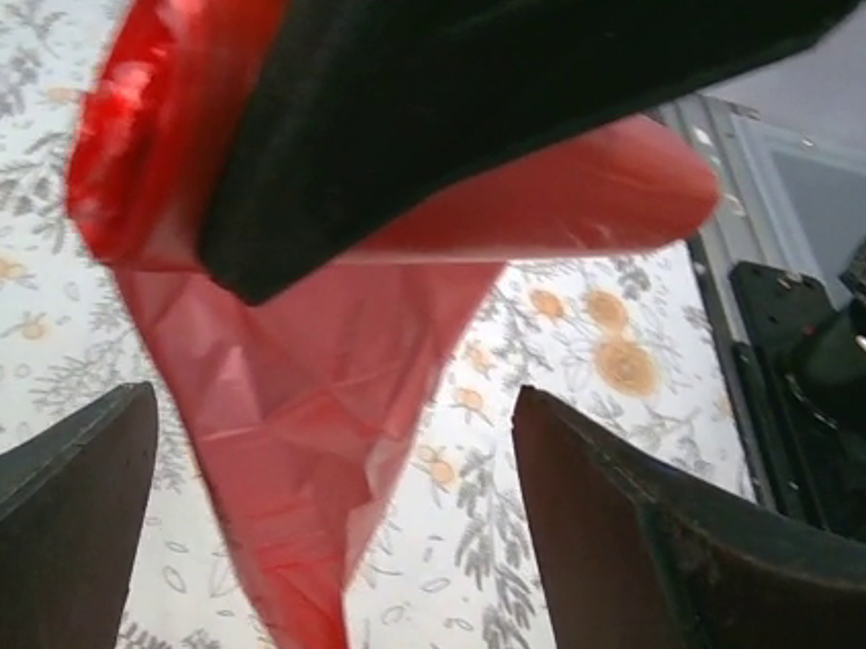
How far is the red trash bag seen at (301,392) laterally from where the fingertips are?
left by 6 millimetres
